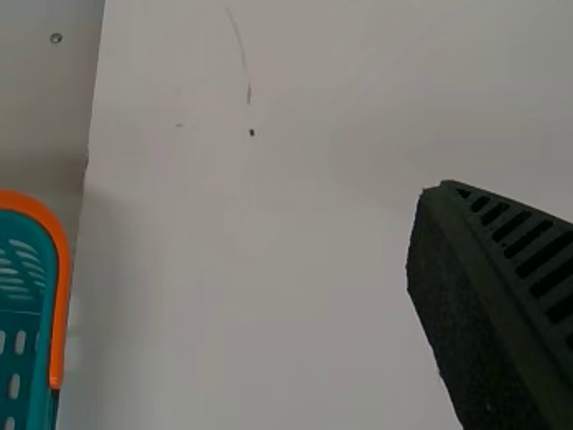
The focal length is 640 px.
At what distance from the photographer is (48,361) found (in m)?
0.377

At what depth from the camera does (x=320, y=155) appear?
507mm

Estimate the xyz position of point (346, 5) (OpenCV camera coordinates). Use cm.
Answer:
(5.3, -18.6, 56.3)

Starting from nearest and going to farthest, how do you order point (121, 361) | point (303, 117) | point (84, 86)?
point (121, 361) → point (303, 117) → point (84, 86)

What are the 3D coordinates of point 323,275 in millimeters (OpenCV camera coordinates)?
(25, 43, 473)

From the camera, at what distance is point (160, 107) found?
51.0cm

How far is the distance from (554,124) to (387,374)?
0.248m

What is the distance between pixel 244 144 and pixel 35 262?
18.3 centimetres

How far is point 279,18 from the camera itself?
55.2 centimetres

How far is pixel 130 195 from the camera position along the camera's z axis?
0.481 meters

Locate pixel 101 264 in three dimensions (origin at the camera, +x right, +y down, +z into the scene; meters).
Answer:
(-0.134, 0.036, 0.460)

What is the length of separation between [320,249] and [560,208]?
0.188 metres

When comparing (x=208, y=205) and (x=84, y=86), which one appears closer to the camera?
(x=208, y=205)

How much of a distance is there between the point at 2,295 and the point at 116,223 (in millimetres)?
151

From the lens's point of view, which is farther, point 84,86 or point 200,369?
point 84,86

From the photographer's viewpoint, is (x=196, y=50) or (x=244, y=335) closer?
(x=244, y=335)

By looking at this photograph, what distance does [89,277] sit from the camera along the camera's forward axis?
45.5 cm

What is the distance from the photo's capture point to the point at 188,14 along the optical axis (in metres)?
0.546

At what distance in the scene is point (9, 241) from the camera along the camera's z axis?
1.447 feet

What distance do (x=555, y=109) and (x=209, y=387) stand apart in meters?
0.353

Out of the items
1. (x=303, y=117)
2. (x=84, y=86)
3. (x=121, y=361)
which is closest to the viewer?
(x=121, y=361)

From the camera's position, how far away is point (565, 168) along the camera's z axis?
0.522 m

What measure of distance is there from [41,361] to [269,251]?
0.174 meters
